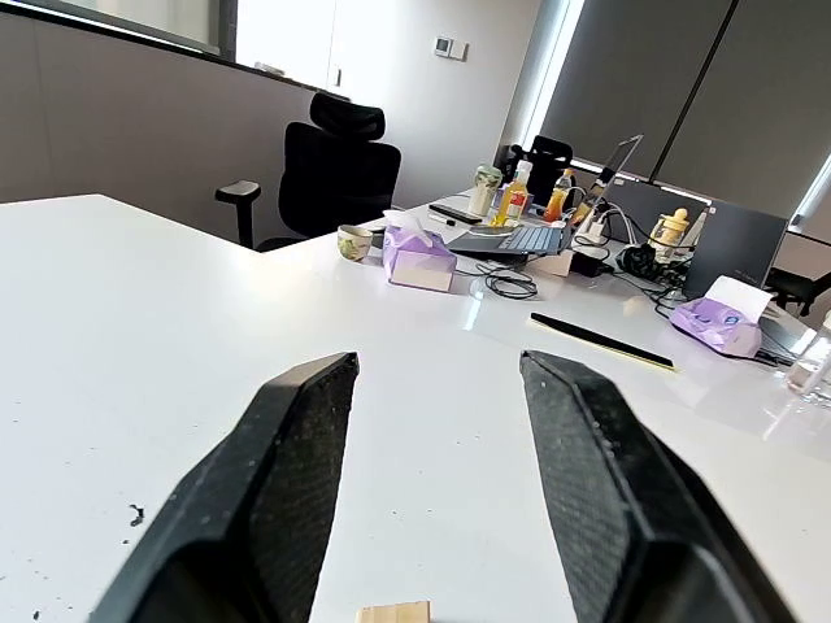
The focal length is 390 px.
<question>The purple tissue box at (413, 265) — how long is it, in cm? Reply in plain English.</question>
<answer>The physical length of the purple tissue box at (413, 265) comes to roughly 10.8 centimetres.</answer>
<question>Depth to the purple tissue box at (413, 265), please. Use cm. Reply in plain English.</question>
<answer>From where the picture was taken, the purple tissue box at (413, 265) is about 57.1 centimetres away.</answer>
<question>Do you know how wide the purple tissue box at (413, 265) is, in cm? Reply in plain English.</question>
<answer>Width-wise, the purple tissue box at (413, 265) comes in at 6.4 centimetres.</answer>
